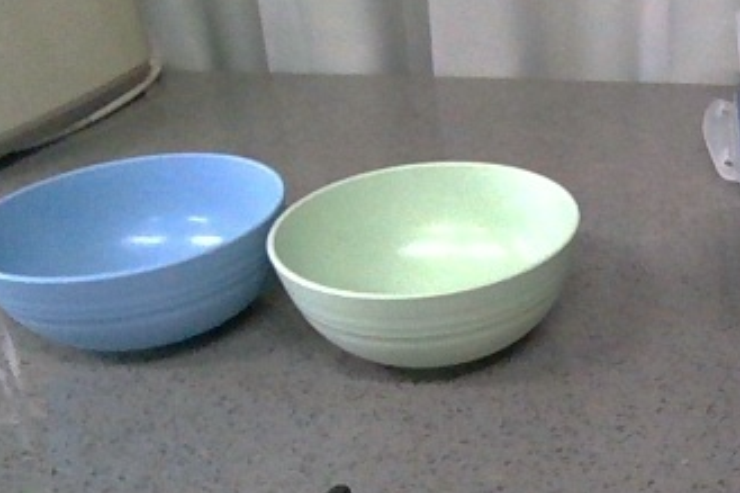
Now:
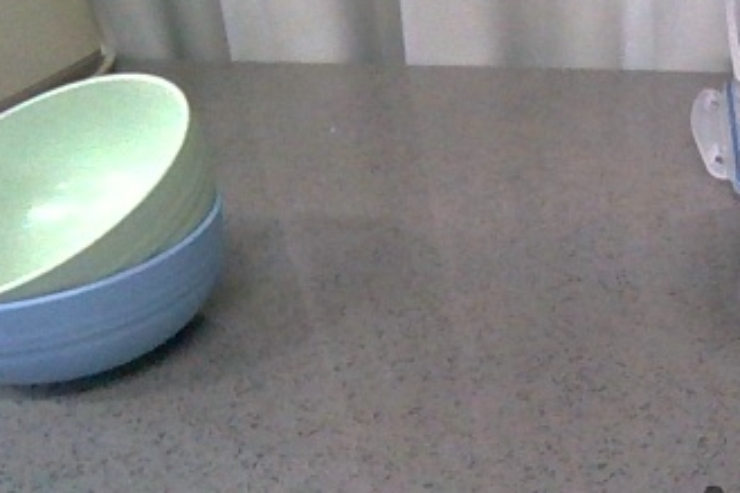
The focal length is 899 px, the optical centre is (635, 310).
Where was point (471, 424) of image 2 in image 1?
[501, 391]
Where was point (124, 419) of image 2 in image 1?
[188, 384]
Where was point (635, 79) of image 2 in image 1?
[651, 91]
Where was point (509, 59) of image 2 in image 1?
[531, 71]
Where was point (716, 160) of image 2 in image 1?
[726, 164]
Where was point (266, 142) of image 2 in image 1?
[305, 145]
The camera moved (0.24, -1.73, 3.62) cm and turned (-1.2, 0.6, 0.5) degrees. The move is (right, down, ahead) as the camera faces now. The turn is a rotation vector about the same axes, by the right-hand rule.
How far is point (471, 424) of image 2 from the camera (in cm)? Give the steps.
In image 1: (501, 391)
Lens distortion: small
Corrected for the turn = (501, 391) rotated by (1.2, -0.6, -0.5) degrees = (492, 373)
Shift in y = 373 - 424 = -51 px
Pixels from centre = 373 - 310 = 63 px
Depth = (focal length × move down - pixels from centre × move ahead) / shift = (899 × (-1.73) - 63 × 3.62) / (-51) = (-1555.27 - 228.06) / (-51) = -1783.33 / (-51) = 35.0 cm
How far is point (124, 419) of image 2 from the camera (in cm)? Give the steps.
In image 1: (188, 384)
Lens distortion: small
Corrected for the turn = (188, 384) rotated by (1.2, -0.6, -0.5) degrees = (177, 369)
Shift in x = 177 - 124 = 53 px
Pixels from centre = 177 - 635 = -458 px
Depth = (focal length × move right - pixels from centre × move ahead) / shift = (899 × 0.24 - (-458) × 3.62) / 53 = (215.76 - (-1657.96)) / 53 = 1873.72 / 53 = 35.4 cm
